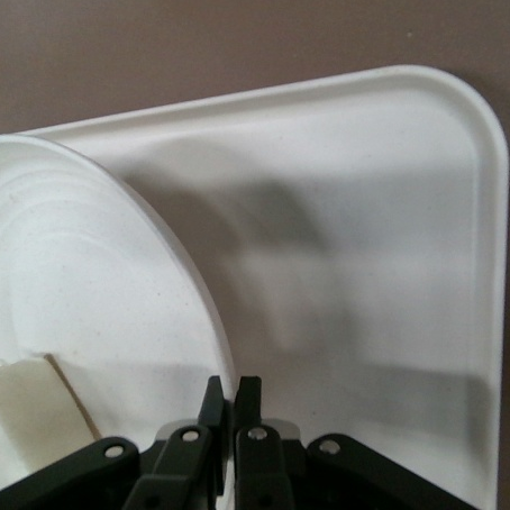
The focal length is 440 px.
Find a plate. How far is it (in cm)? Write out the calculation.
Position in the image: (37, 256)
Edge pixels: (0, 136), (87, 408)
Apparent span = √((87 - 0)² + (408 - 136)²) = 286 px
Physical span ≈ 12.9 cm
Distance = focal length × physical span / apparent span = 440 × 12.9 / 286 = 19.8 cm
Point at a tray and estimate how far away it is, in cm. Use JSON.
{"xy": [334, 206], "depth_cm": 16.8}
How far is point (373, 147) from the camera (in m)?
0.158
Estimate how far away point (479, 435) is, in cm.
14.9
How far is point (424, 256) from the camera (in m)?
0.153
